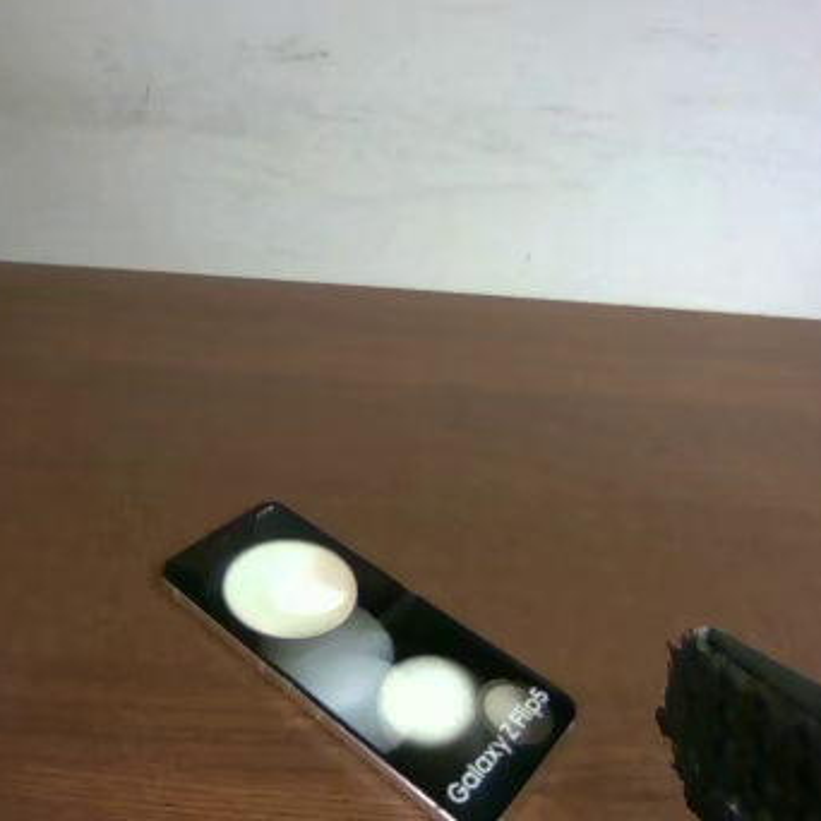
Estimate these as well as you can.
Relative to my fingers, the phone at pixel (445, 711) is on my right.
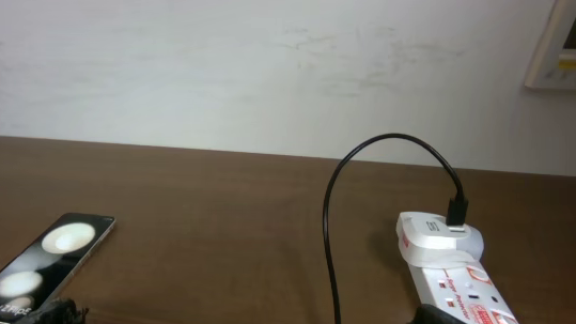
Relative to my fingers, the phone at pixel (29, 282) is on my left.
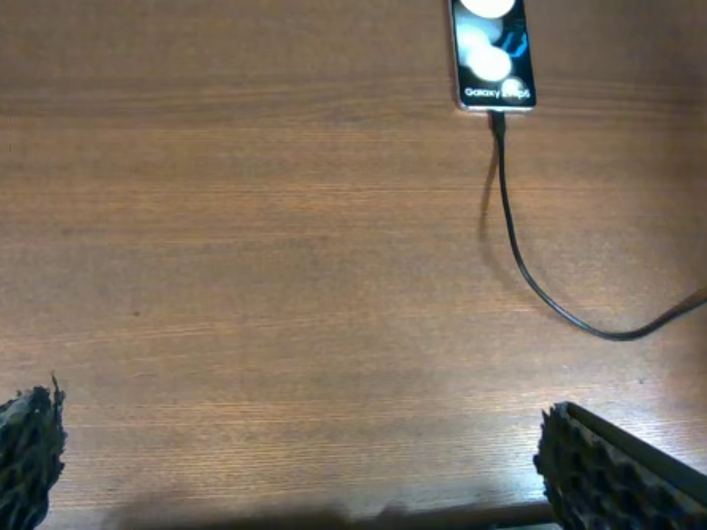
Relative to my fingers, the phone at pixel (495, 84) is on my right.
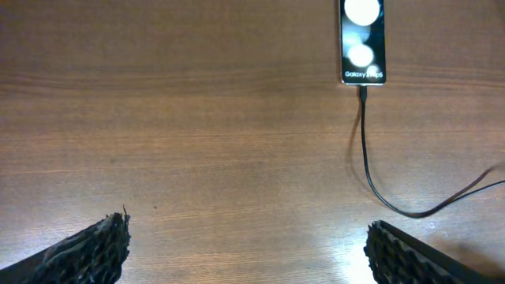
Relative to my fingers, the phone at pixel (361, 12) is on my right.
